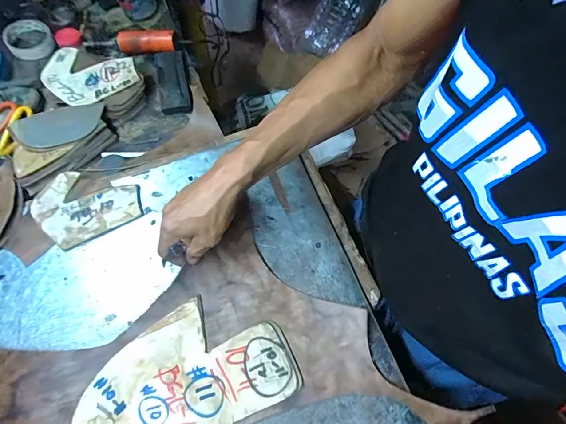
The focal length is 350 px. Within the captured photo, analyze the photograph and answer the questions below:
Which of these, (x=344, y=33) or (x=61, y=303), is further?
(x=344, y=33)

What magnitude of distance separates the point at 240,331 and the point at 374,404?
0.169 m

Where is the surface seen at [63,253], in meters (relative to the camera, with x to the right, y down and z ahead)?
(-0.295, 0.056, 0.474)

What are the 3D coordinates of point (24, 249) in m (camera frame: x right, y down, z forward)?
(-0.351, 0.050, 0.478)

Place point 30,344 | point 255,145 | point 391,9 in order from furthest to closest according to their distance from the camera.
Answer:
1. point 30,344
2. point 255,145
3. point 391,9

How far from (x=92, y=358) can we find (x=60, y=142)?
33.4cm

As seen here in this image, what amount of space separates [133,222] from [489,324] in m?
0.474

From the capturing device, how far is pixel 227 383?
0.394 m

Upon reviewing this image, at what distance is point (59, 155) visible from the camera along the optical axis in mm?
534

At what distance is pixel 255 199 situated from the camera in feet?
1.641

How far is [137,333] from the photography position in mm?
418

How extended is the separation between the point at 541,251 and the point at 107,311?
1.479 feet

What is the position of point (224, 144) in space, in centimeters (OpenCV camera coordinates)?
(-9.0, -10.3, 53.8)

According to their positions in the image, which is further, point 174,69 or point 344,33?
point 344,33

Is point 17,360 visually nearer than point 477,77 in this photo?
No

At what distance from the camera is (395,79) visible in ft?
1.246

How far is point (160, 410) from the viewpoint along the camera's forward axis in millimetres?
381

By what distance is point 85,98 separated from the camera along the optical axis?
0.589 m

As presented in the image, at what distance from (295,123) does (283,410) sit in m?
0.311

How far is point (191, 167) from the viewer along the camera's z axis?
1.720ft

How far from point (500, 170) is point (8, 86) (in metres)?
0.763

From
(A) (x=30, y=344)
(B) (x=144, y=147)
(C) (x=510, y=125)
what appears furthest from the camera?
(B) (x=144, y=147)

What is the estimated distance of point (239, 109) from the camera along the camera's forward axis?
1.293 metres
